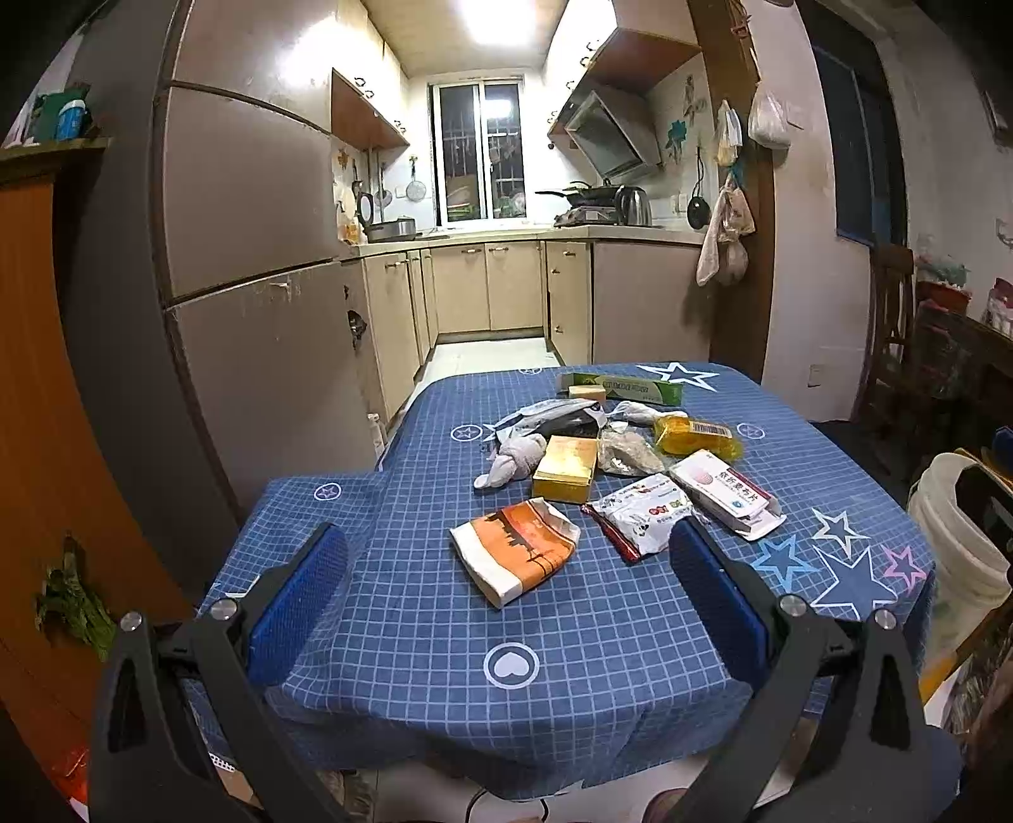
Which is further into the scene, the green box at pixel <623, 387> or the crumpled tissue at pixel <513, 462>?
The green box

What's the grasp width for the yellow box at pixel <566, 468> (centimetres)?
5.5 cm

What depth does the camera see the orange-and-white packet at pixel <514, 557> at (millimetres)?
279 mm

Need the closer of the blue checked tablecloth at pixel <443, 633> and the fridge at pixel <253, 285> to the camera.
The blue checked tablecloth

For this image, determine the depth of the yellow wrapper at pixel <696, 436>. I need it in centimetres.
39.4 cm

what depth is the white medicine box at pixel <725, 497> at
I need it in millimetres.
319 mm

